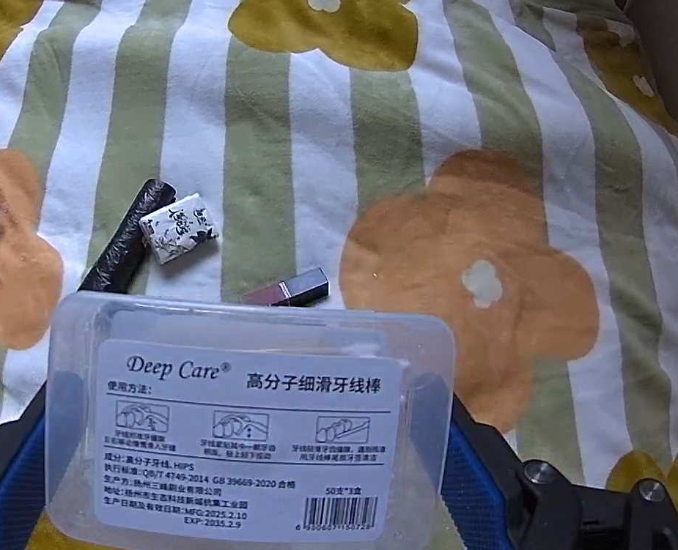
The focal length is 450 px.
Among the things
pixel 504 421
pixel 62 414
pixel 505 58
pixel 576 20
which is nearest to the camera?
pixel 62 414

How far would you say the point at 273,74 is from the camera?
457 mm

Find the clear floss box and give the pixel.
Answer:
(251,421)

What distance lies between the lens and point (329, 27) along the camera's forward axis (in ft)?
1.66

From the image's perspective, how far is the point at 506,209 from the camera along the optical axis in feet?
1.49

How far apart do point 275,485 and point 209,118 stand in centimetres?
44.9

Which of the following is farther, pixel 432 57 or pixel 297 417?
pixel 432 57

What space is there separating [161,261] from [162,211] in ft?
0.16

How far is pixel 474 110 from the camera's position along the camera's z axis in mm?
453

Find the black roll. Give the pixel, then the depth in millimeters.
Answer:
[126,236], 395 millimeters

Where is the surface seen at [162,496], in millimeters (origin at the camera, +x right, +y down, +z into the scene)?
(-33, 45, 77)

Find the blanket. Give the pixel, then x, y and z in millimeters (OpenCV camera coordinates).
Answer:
[316, 123], at (-20, -159, 456)

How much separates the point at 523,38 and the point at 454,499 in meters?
0.59

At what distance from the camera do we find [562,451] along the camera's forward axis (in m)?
0.37

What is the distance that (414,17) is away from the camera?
504mm

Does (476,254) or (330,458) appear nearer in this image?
(330,458)

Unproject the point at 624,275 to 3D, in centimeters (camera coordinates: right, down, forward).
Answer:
(32.7, 0.3, 43.4)

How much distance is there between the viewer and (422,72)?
0.48 metres

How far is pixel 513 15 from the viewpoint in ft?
1.88

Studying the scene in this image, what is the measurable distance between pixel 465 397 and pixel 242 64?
1.360ft
